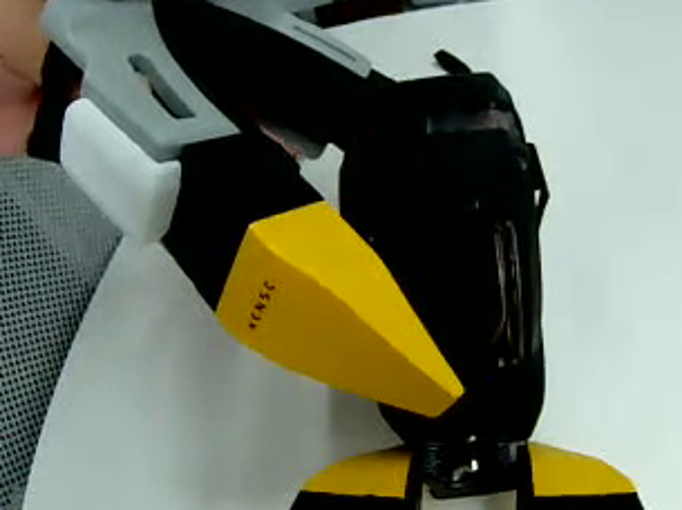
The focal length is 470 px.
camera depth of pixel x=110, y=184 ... 87 mm.
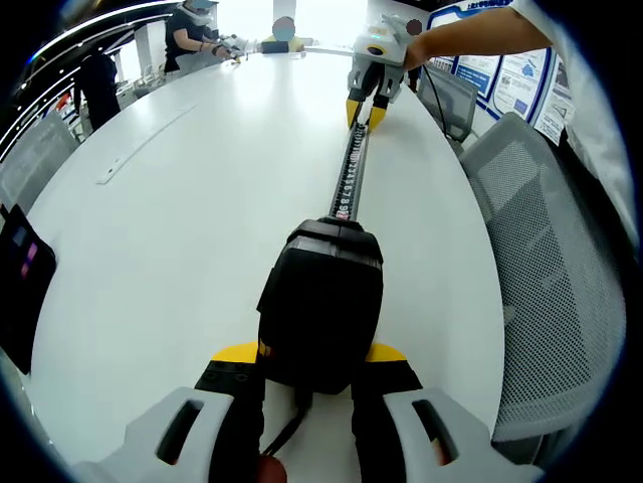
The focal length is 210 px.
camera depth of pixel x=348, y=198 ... 202 mm.
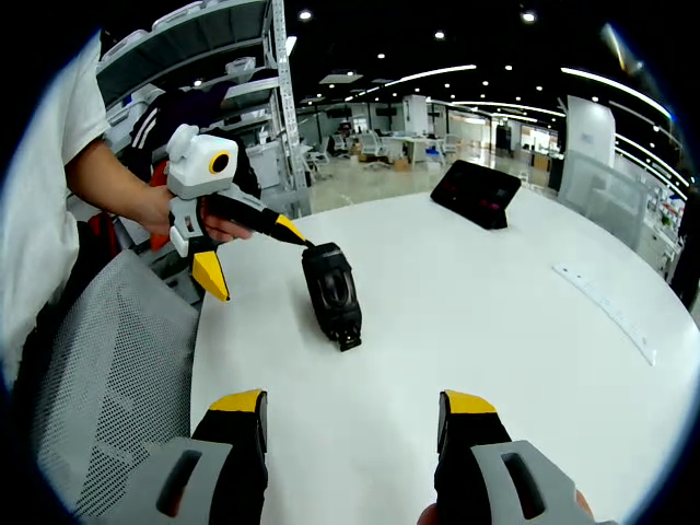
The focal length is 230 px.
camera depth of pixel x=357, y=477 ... 129 mm.
